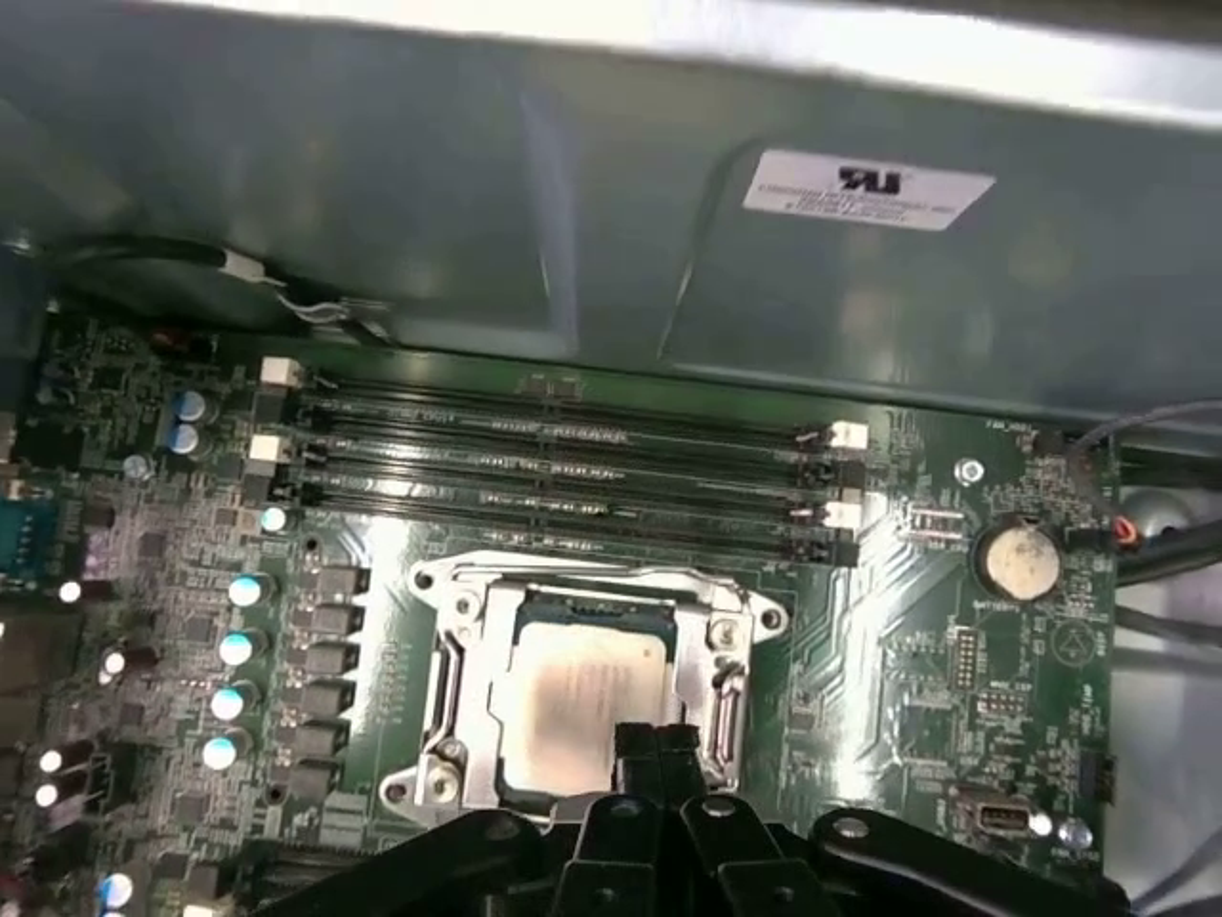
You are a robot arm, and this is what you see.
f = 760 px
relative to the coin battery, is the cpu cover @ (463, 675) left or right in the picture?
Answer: left
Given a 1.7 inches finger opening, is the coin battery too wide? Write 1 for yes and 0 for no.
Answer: 0
